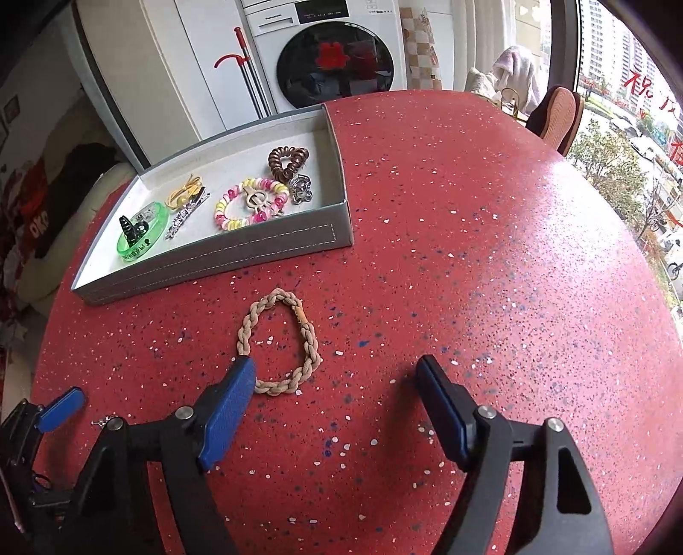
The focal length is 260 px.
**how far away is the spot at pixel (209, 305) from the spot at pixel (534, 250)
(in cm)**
23.2

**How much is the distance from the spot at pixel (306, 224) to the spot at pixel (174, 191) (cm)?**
21.7

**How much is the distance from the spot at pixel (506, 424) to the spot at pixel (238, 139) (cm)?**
36.5

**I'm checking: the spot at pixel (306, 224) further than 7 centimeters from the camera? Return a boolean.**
True

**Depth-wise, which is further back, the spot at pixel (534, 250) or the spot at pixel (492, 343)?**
spot at pixel (534, 250)

